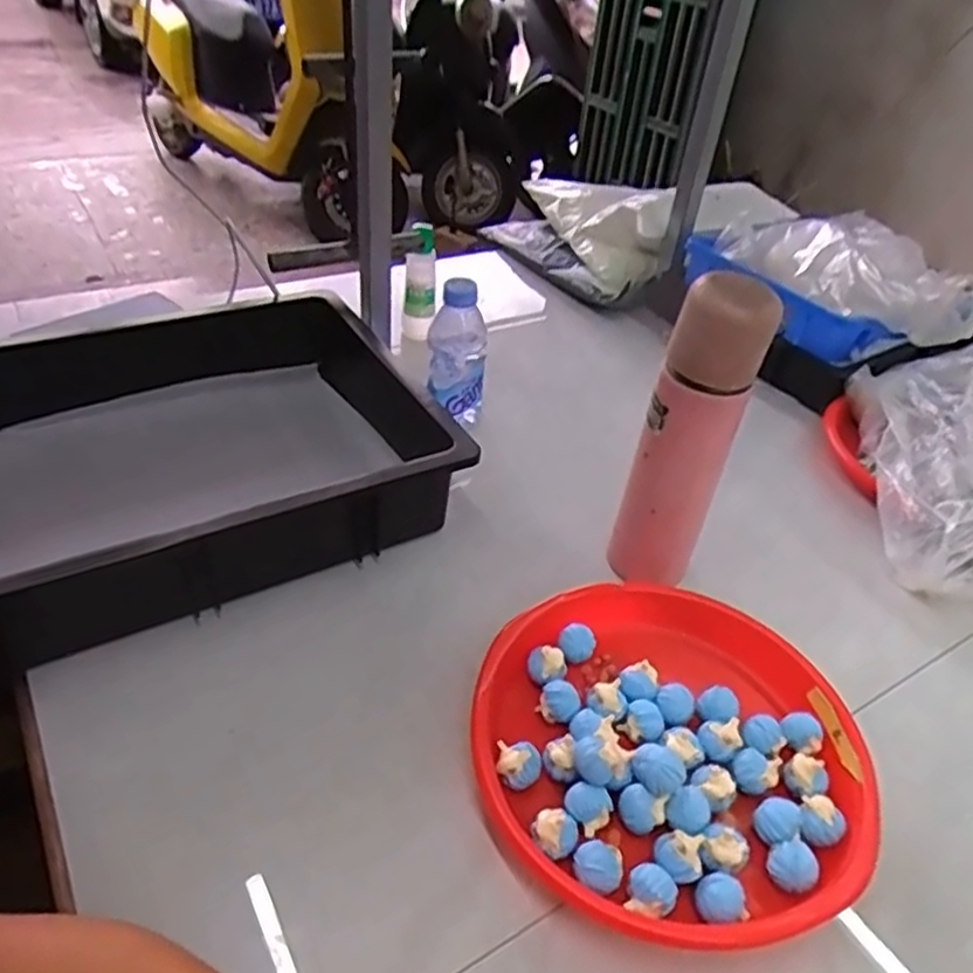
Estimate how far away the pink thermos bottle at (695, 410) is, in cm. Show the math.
Endpoints: (745, 274), (630, 581)
True size ~ 24.3 cm
Apparent size = sqrt((745 - 630)**2 + (581 - 274)**2) = 328 px
Focal length ~ 760 px
Depth = focal length * true size / apparent size = 760 * 24.3 / 328 = 56.3 cm
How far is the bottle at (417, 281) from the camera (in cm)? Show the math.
Endpoints: (424, 222), (417, 341)
True size ~ 13.7 cm
Apparent size = sqrt((424 - 417)**2 + (341 - 222)**2) = 119 px
Depth = focal length * true size / apparent size = 760 * 13.7 / 119 = 87.5 cm
